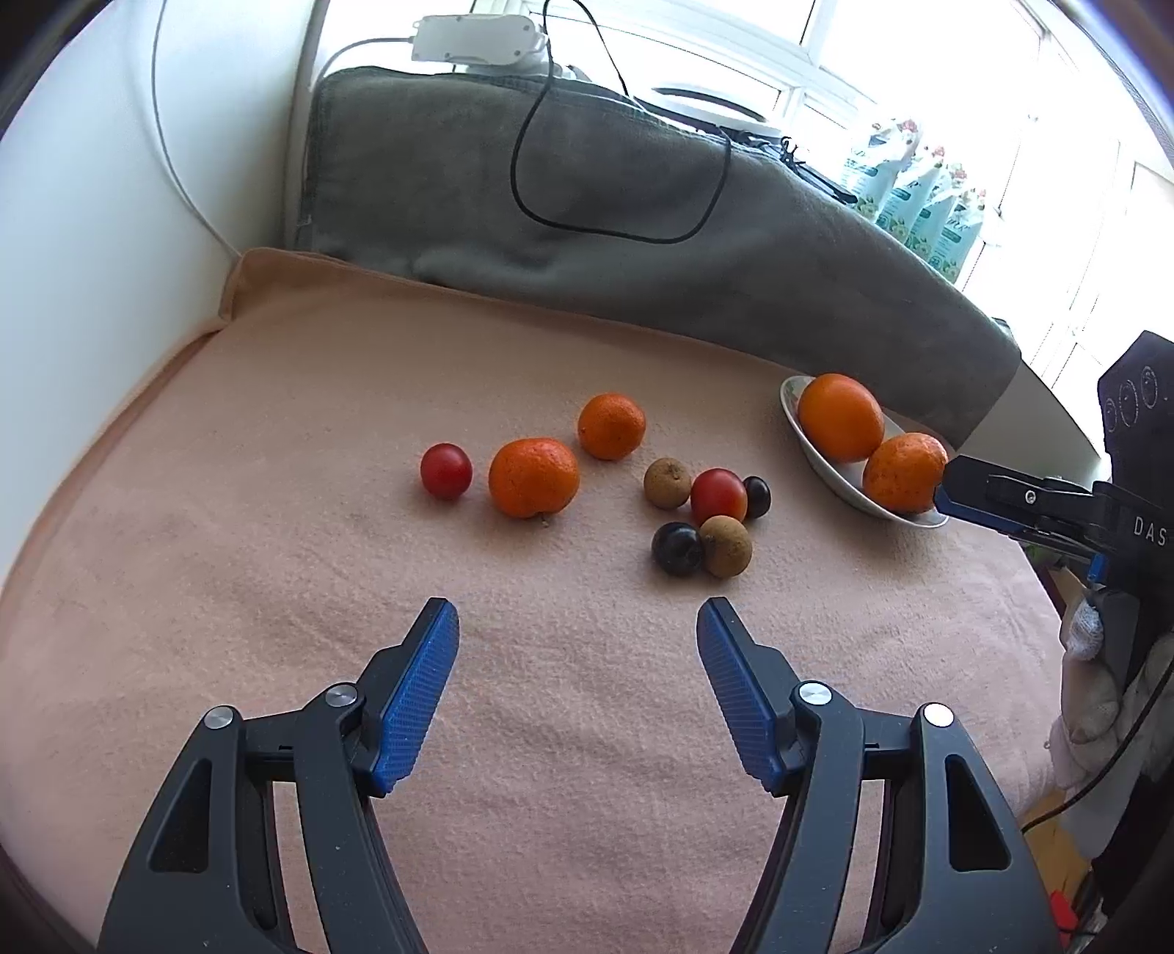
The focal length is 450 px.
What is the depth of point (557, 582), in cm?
18.3
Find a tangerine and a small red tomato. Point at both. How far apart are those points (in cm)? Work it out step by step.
Tangerine: pixel (532, 472), depth ≈ 18.8 cm
Small red tomato: pixel (446, 468), depth ≈ 19.2 cm
Gap across the image ≈ 3.9 cm
Depth gap = 19.2 - 18.8 = 0.4 cm
Total distance = √(gap across the image² + depth gap²) = √(3.9² + 0.4²) = 3.9 cm
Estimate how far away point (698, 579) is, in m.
0.203
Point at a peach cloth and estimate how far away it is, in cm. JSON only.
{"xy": [238, 548], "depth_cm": 14.5}
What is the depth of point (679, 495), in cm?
22.3
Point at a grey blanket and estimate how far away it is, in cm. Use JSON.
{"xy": [789, 279], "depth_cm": 32.3}
